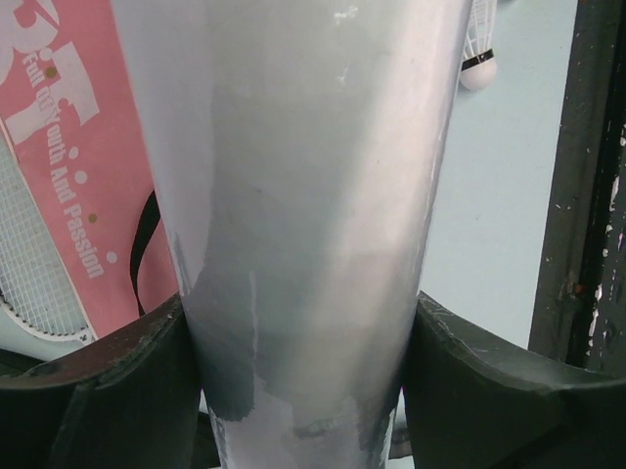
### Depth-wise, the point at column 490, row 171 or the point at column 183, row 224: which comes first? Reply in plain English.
When the point at column 490, row 171 and the point at column 183, row 224 are compared by distance to the camera, the closer is the point at column 183, row 224.

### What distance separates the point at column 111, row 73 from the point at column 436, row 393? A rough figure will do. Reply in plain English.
The straight-line distance between the point at column 111, row 73 and the point at column 436, row 393 is 40 cm.

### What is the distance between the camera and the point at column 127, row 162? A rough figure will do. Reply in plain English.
Judging by eye, the point at column 127, row 162 is 37 cm from the camera.

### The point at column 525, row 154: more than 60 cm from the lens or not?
no

